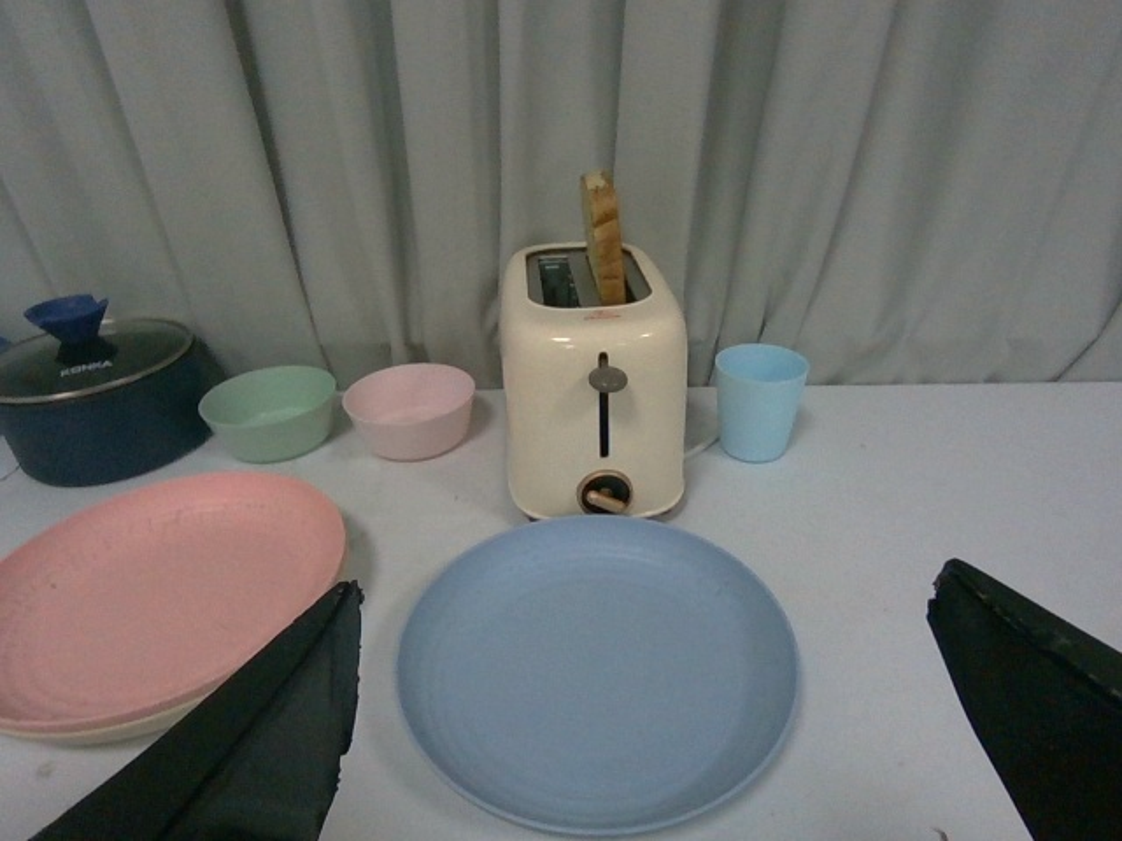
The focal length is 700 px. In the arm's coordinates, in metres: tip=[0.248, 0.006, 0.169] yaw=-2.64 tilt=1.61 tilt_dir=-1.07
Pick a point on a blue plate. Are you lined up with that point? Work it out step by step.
Blue plate: pixel (598, 666)
Going straight down, the gripper lands: below the picture
Gap right in the picture ≈ 0.006 m
Gap up in the picture ≈ 0.220 m
Picture right, in the arm's axes = (cos(yaw), sin(yaw)) = (cos(-2.64), sin(-2.64)) = (-0.877, -0.481)
Picture up, in the arm's axes = (-sin(yaw), cos(yaw)) = (0.481, -0.877)
Move = gap right · picture right + gap up · picture up = 0.006 · (-0.877, -0.481) + 0.220 · (0.481, -0.877) = (0.101, -0.196) m
New position = tip + move = (0.248, 0.006) + (0.101, -0.196) = (0.349, -0.190) m
Distance to move = √(0.101² + (-0.196)²) = 0.220 m
Lined up (within 0.02 m)? 0.220 ≥ 0.02, so no
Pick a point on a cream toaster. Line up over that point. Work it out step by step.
Cream toaster: pixel (593, 372)
Going straight down, the gripper lands: below the picture
Gap right in the picture ≈ 0.007 m
Gap up in the picture ≈ 0.334 m
Picture right, in the arm's axes = (cos(yaw), sin(yaw)) = (cos(-2.64), sin(-2.64)) = (-0.877, -0.481)
Picture up, in the arm's axes = (-sin(yaw), cos(yaw)) = (0.481, -0.877)
Move = gap right · picture right + gap up · picture up = 0.007 · (-0.877, -0.481) + 0.334 · (0.481, -0.877) = (0.155, -0.296) m
New position = tip + move = (0.248, 0.006) + (0.155, -0.296) = (0.403, -0.290) m
Distance to move = √(0.155² + (-0.296)²) = 0.334 m
Lined up already (within 0.02 m)? 0.334 ≥ 0.02, so no
